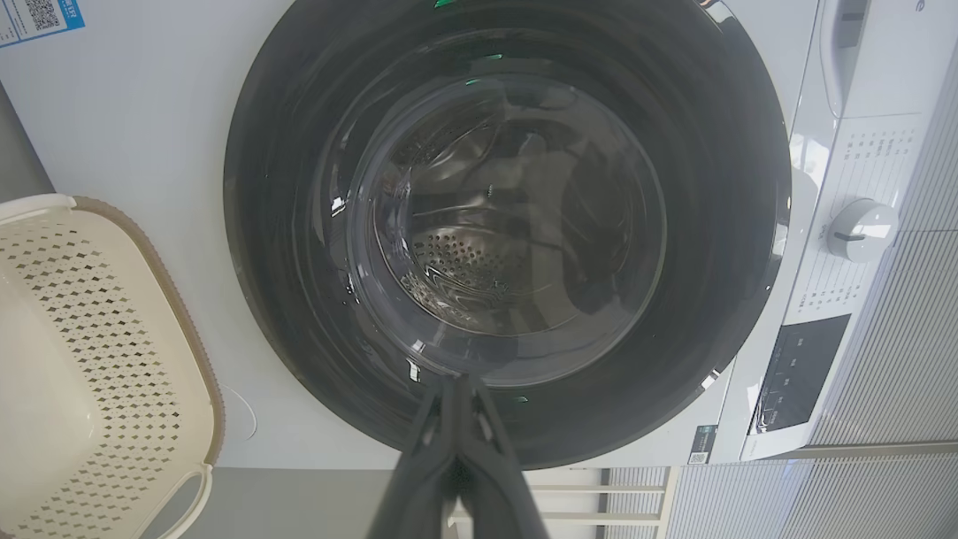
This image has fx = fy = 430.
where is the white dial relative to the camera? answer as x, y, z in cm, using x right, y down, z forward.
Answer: (33.4, -7.1, 35.1)
